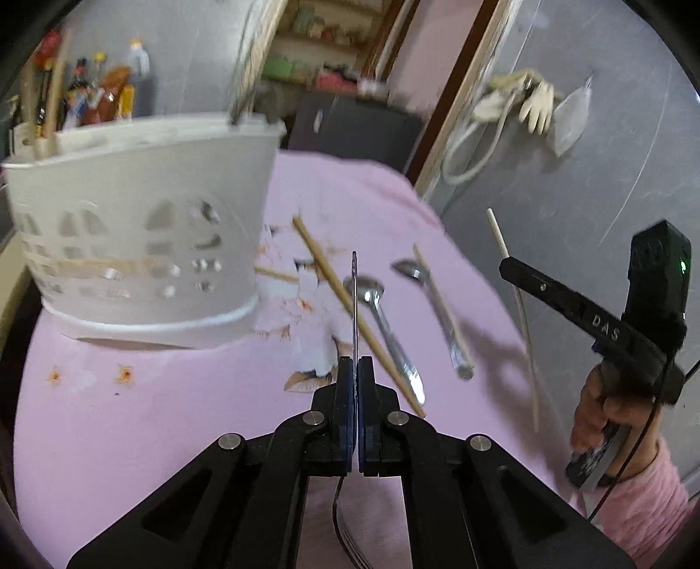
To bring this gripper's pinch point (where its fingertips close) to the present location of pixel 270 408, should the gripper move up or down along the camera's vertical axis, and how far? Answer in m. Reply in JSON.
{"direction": "down", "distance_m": 0.032}

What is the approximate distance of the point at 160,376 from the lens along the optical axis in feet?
0.427

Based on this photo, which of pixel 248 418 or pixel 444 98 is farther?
pixel 444 98

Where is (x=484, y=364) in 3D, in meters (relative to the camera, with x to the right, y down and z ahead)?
(0.127, 0.066, 0.228)

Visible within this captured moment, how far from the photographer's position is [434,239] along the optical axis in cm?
37.3

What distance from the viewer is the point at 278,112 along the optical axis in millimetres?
1622

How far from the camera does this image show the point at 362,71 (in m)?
1.469

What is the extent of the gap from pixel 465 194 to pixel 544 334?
0.608 metres

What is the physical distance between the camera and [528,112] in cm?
53.9

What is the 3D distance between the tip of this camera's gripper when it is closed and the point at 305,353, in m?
0.057

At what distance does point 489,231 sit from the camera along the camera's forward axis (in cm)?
85.7

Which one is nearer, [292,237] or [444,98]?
[292,237]

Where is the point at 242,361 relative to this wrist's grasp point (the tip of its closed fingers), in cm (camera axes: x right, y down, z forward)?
(-7.0, 0.8, 2.9)

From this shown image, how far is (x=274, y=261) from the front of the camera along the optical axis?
23.6cm

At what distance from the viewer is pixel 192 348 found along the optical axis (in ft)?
0.498

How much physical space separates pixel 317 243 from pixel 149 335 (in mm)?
189

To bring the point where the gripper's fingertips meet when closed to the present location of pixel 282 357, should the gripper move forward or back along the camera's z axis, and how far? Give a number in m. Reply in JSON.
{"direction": "forward", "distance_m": 0.041}

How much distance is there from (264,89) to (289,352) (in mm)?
2086

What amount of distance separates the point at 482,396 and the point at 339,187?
0.346 metres

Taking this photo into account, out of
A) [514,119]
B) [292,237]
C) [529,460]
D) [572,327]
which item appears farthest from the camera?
[514,119]

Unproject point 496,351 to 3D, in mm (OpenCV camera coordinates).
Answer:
(152, 58, 247)

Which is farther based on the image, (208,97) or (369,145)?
(369,145)

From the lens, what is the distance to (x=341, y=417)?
79mm

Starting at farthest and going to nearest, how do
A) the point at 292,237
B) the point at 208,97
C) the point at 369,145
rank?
the point at 369,145 > the point at 208,97 > the point at 292,237

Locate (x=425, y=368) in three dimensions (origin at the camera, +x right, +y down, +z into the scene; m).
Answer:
(0.059, 0.059, 0.206)

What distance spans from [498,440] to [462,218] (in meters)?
0.962

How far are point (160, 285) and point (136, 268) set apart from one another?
0.057 feet
